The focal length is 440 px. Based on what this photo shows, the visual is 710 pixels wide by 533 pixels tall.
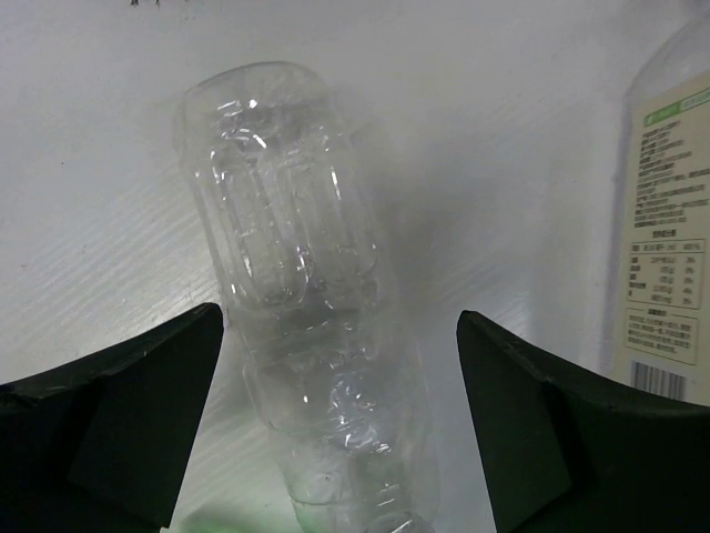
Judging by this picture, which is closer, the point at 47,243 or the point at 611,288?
the point at 47,243

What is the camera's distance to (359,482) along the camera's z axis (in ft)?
0.659

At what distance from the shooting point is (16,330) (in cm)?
18.5

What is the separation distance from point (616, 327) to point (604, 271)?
0.029 meters

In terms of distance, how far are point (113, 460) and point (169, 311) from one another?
0.111 m

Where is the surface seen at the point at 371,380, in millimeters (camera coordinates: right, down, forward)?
(7, 50, 201)

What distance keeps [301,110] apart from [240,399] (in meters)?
0.132

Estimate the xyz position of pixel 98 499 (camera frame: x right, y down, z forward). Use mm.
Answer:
(-49, 44, 82)

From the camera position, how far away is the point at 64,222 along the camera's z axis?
18.6cm

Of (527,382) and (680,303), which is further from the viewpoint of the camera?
(680,303)

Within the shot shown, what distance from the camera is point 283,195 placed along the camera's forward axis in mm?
195

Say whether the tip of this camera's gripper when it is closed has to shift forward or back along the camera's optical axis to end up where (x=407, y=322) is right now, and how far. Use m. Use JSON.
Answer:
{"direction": "forward", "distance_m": 0.053}

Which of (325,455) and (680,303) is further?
(325,455)

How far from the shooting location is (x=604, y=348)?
21.2 centimetres

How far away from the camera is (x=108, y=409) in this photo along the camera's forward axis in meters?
0.085

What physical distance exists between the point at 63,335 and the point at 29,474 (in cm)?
14.3

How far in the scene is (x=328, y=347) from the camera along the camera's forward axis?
0.198 metres

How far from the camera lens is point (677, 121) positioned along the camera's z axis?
0.173m

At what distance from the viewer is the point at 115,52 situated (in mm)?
187

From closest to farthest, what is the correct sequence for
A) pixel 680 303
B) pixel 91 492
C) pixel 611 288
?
pixel 91 492 < pixel 680 303 < pixel 611 288

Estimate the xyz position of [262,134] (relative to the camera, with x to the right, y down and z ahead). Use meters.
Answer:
(-0.041, -0.061, 0.194)

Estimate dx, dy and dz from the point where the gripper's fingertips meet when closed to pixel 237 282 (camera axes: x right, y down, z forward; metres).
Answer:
(-0.046, -0.011, 0.044)

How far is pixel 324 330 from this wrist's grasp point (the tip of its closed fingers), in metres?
0.050

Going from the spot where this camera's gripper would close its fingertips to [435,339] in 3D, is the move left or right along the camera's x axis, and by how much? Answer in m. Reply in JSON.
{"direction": "right", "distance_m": 0.044}

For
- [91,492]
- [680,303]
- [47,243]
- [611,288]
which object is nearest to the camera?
[91,492]

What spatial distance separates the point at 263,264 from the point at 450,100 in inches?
4.54
